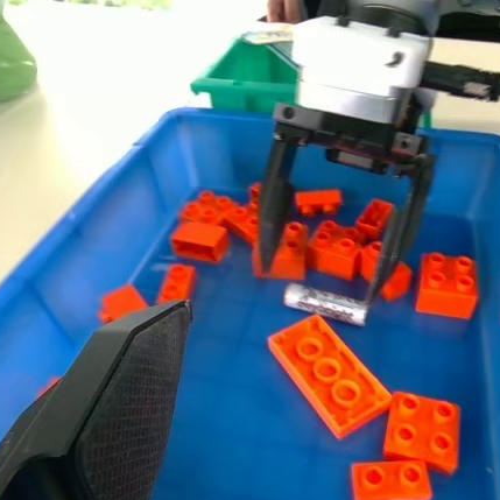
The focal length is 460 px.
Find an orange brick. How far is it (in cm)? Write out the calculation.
Pixel: (345, 393)
Edges: (294, 325), (367, 422)
Size in pixels = √((367 − 294)² + (422 − 325)²) = 121 px
Actual size ≈ 6.0 cm
Depth = focal length × actual size / size in pixels = 460 × 6.0 / 121 = 22.8 cm
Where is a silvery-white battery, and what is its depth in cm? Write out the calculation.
Pixel: (339, 308)
Edges: (284, 292), (366, 315)
Size in pixels = √((366 − 284)² + (315 − 292)²) = 85 px
Actual size ≈ 4.8 cm
Depth = focal length × actual size / size in pixels = 460 × 4.8 / 85 = 26.0 cm
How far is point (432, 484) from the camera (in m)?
0.190
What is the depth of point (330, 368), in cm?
22.2
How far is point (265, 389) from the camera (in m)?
0.225
